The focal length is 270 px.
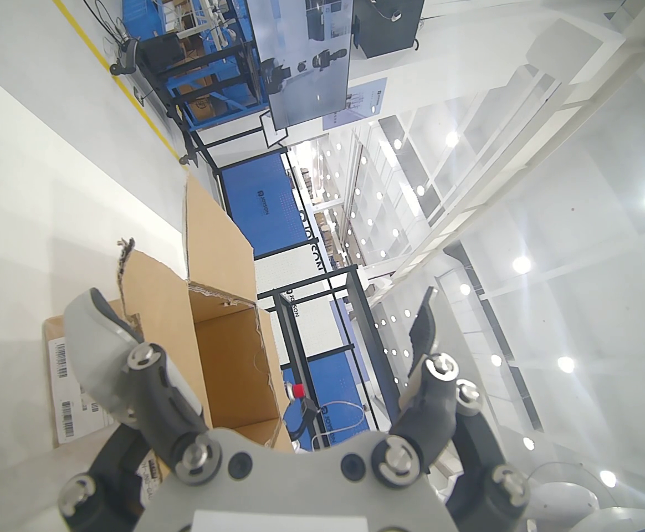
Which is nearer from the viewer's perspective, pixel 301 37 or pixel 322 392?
pixel 301 37

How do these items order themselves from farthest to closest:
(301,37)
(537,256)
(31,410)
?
(537,256), (301,37), (31,410)

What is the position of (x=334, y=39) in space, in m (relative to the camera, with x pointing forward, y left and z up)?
(2.187, -0.106, 1.860)

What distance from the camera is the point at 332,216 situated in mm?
5706

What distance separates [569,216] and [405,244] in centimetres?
271.1

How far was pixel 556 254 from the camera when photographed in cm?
417.9

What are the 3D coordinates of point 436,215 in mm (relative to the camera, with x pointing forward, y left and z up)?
(5440, -2250, 995)

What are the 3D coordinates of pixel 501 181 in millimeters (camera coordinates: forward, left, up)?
(4562, -2941, 1390)

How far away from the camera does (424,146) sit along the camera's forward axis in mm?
5008

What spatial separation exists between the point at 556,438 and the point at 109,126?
6.959m

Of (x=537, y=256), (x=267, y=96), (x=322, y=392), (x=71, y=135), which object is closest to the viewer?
(x=71, y=135)

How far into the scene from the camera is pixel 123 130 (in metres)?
1.638

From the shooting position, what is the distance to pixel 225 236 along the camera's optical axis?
0.371 metres

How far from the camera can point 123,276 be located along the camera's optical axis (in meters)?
0.122

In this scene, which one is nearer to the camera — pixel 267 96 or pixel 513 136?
pixel 267 96

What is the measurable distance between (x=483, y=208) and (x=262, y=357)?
5653mm

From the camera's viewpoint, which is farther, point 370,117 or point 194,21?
point 370,117

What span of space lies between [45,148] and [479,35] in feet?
14.960

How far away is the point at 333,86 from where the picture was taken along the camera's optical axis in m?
2.599

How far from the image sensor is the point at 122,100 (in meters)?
1.714

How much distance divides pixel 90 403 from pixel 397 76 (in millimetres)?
4193

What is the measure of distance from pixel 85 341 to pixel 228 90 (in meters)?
3.333

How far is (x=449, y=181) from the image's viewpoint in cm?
500.0
